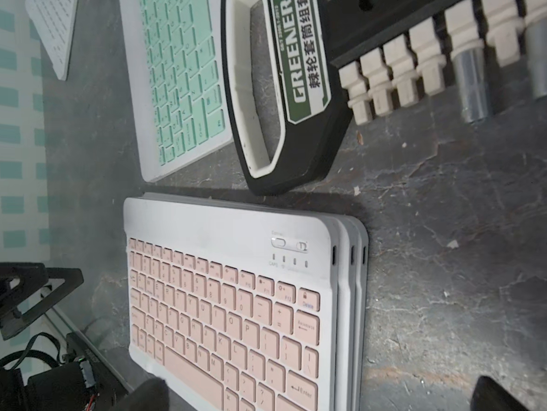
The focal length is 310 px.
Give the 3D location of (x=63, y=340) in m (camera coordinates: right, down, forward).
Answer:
(-0.359, 0.221, 0.591)

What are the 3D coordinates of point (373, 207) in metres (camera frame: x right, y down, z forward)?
(0.052, 0.001, 0.155)

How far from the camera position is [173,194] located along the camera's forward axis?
30.1 cm

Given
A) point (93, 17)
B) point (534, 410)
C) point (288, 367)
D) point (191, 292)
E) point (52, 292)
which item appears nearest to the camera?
point (534, 410)

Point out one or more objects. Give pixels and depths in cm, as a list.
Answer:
- pink keypad [228,342]: 21.1 cm

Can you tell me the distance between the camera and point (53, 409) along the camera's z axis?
41.6 centimetres

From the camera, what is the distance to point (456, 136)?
125mm

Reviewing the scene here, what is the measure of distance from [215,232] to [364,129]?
118mm

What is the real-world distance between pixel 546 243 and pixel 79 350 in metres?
0.570

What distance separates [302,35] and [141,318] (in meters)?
0.270

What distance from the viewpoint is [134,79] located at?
1.113 ft

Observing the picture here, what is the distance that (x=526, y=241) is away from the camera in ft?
0.348

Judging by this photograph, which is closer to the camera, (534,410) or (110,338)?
(534,410)

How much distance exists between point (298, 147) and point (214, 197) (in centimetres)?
10.3

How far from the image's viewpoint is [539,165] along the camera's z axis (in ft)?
0.339

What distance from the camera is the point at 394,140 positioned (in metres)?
0.146

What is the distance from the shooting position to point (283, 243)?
0.174m

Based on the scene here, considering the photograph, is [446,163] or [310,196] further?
[310,196]
